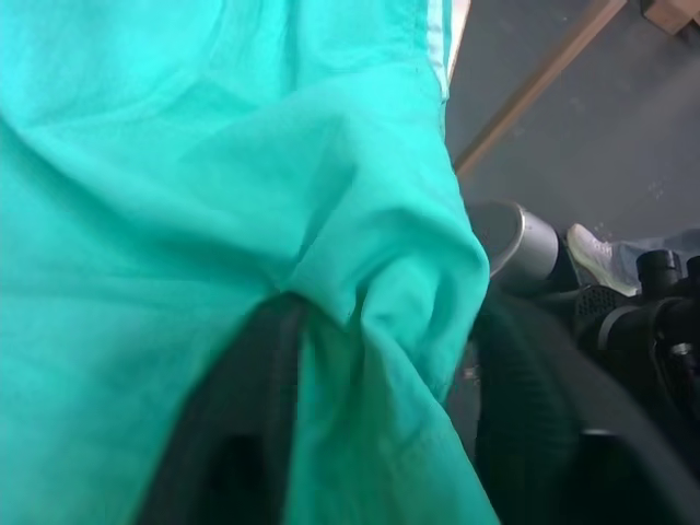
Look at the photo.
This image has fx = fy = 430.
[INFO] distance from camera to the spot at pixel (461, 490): 0.064 metres.
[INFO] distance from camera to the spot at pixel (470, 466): 0.065 metres.
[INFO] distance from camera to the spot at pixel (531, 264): 0.329 metres.
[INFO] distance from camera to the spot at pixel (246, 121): 0.105 metres.
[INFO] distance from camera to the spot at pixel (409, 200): 0.085 metres.
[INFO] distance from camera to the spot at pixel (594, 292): 0.265 metres.
